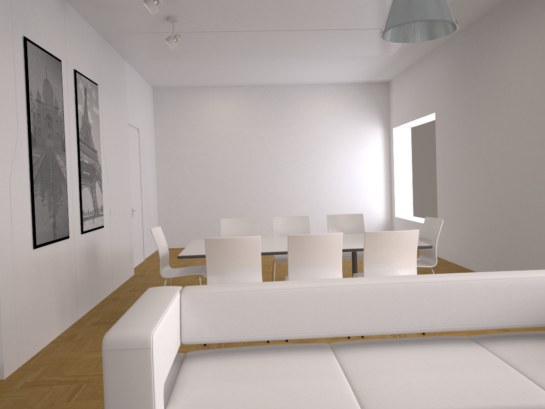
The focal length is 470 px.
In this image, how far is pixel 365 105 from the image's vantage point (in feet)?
34.4

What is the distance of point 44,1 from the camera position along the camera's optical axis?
4.38 meters

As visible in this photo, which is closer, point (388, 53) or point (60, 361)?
point (60, 361)

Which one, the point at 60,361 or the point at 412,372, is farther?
the point at 60,361

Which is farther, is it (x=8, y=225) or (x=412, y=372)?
(x=8, y=225)

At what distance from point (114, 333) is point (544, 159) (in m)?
4.95

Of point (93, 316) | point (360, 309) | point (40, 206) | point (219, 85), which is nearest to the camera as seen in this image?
point (360, 309)

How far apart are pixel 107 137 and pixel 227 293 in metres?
4.50

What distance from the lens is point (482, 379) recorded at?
1961 mm

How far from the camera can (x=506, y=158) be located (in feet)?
19.1

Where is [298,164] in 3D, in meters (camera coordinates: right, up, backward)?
(0.58, 0.67, -10.42)

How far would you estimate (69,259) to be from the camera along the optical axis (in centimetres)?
478

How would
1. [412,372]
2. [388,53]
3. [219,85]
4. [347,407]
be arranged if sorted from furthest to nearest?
1. [219,85]
2. [388,53]
3. [412,372]
4. [347,407]

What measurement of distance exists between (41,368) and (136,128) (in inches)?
217

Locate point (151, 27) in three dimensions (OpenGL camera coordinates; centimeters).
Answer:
(-149, 206, -582)

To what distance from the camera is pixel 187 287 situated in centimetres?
241

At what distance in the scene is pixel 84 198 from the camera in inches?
205

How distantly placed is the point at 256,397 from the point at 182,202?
341 inches

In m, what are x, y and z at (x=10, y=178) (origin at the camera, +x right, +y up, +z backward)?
(-2.02, 0.12, -3.64)

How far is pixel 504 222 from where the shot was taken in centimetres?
591

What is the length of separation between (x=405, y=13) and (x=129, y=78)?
254 inches

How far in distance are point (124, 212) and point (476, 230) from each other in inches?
199

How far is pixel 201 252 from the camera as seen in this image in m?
4.52
